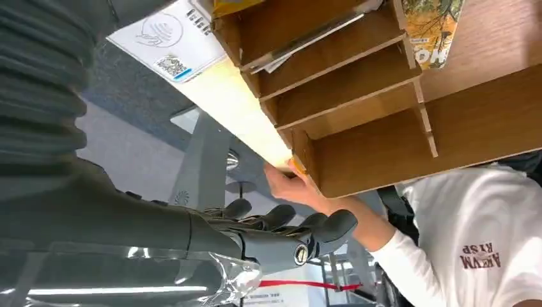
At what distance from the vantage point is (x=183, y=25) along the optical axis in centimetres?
21.2

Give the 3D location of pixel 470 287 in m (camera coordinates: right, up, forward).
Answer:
(0.513, -0.340, 0.704)

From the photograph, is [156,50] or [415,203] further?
[415,203]

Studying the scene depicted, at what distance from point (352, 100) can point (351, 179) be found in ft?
0.273

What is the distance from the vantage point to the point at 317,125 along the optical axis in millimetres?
262

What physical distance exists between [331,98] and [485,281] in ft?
2.610

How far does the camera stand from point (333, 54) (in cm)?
17.8

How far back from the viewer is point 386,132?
0.244 m

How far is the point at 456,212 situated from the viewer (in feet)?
2.559

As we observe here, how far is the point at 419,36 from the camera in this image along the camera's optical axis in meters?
0.202

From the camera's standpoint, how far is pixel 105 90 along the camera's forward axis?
1254mm

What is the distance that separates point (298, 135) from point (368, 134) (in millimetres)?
64

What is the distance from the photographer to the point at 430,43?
0.204 meters

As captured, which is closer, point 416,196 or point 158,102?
point 416,196

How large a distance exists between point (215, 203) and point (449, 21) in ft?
3.774

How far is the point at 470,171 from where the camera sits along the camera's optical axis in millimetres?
826

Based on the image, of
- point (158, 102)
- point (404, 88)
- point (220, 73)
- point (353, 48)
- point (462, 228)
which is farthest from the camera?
point (158, 102)

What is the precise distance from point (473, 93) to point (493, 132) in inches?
1.48

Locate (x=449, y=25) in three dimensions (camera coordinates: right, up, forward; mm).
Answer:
(126, 92, 194)

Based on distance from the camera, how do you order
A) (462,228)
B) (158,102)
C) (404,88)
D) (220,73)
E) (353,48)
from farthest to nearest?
(158,102), (462,228), (220,73), (404,88), (353,48)

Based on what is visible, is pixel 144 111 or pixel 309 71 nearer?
pixel 309 71

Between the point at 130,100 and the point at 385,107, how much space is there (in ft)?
4.428

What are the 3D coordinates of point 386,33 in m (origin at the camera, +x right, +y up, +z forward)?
(0.069, 0.073, 0.164)
